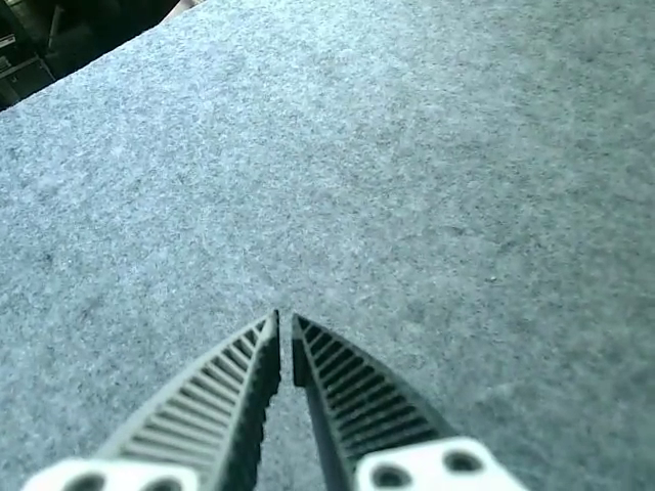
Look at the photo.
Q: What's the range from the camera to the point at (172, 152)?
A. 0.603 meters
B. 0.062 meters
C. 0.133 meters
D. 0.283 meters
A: D
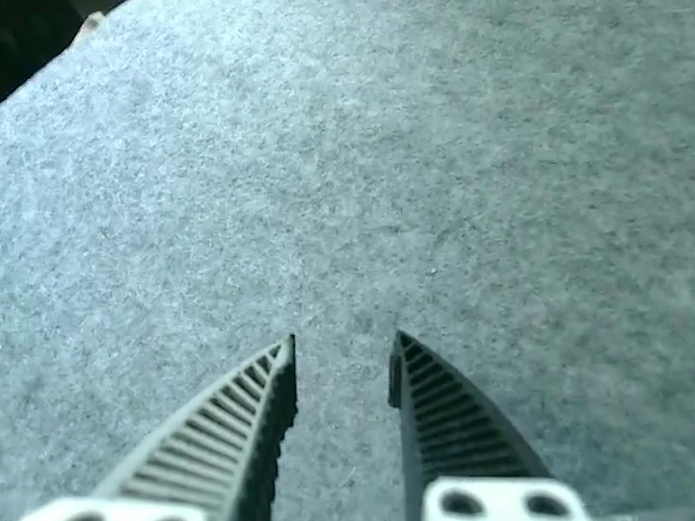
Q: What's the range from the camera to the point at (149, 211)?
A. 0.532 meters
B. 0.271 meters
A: B
